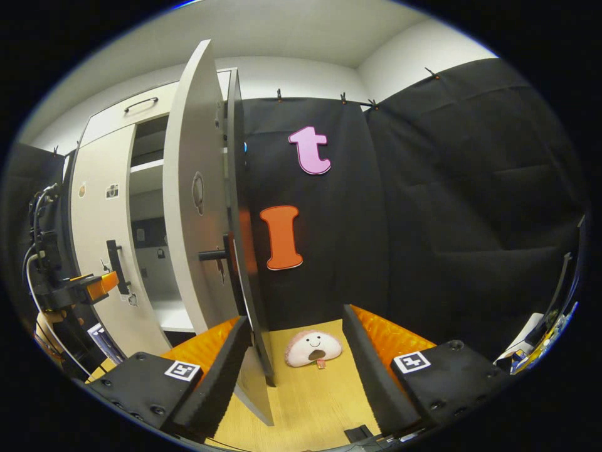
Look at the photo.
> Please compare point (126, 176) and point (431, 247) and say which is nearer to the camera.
point (126, 176)
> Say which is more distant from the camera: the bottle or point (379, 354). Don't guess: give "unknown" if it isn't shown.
unknown
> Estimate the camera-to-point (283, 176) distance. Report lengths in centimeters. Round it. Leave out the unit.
50
